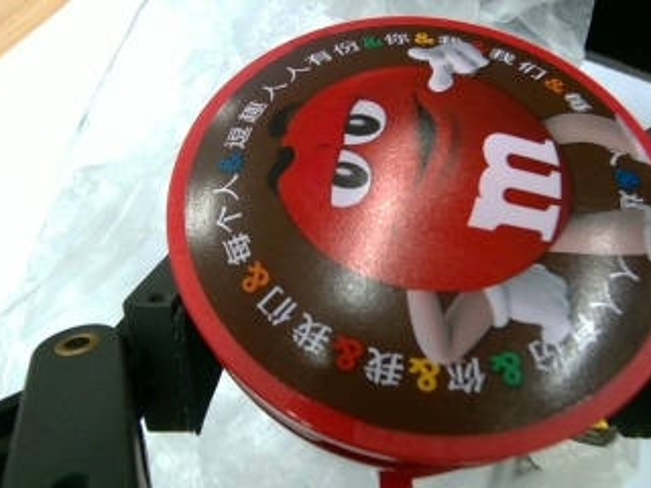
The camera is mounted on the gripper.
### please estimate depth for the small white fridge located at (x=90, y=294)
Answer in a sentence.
The camera can't see the small white fridge from here.

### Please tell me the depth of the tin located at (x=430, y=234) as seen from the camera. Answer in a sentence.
It's 2.8 inches away.

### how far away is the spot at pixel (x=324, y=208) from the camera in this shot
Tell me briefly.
Maybe 2.9 inches.

